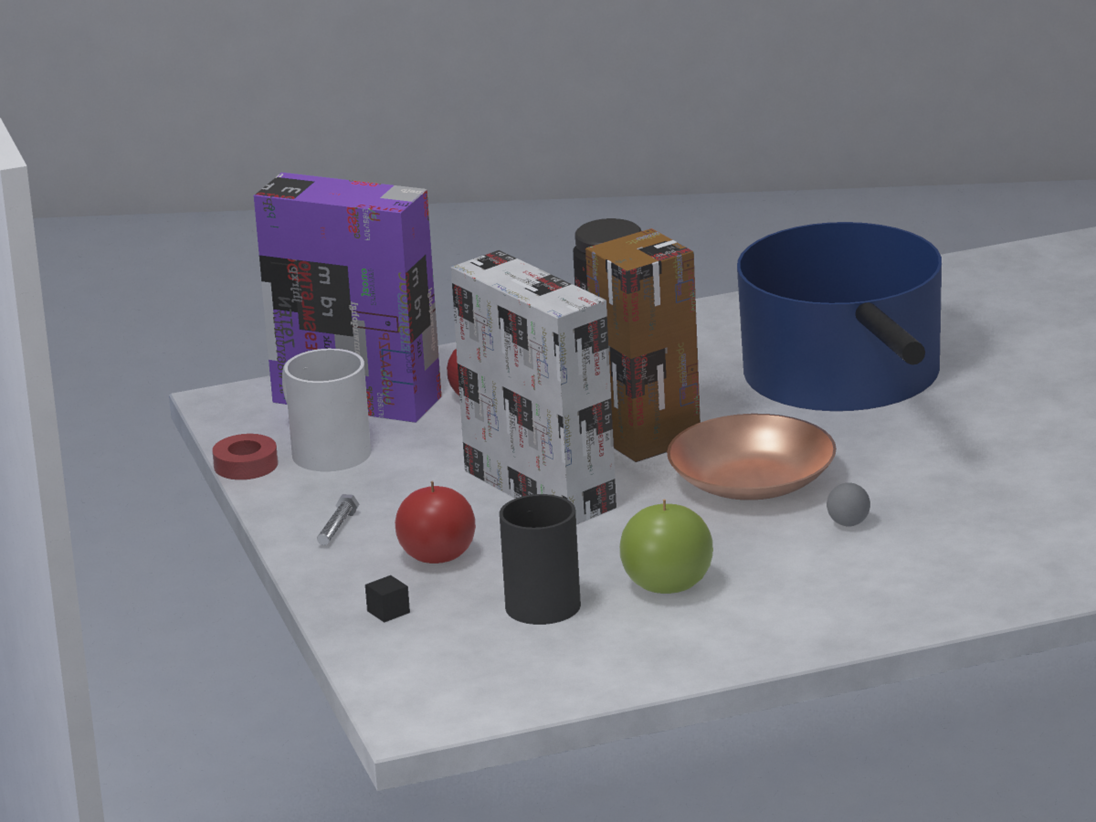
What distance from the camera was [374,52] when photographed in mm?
6107

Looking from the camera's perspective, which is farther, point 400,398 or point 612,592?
point 400,398

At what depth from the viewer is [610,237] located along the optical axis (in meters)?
3.83

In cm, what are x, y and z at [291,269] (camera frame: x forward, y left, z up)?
(377.0, 24.8, 13.7)

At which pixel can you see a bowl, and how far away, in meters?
[752, 455], 3.677 meters

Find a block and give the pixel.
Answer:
(387,598)

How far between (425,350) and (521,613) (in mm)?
453

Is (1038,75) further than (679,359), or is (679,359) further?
(1038,75)

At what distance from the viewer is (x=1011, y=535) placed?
351.4 centimetres

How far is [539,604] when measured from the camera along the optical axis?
3.40 m

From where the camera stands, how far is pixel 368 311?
12.319 feet

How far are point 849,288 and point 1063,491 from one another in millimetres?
420

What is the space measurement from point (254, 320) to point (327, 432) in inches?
85.64

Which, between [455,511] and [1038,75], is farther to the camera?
[1038,75]

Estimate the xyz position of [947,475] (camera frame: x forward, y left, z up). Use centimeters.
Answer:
(362.9, -37.3, -6.0)

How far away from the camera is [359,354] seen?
378.1 centimetres

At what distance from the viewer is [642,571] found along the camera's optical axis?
341.5cm

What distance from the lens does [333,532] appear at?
3569mm

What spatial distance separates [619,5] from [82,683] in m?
3.13
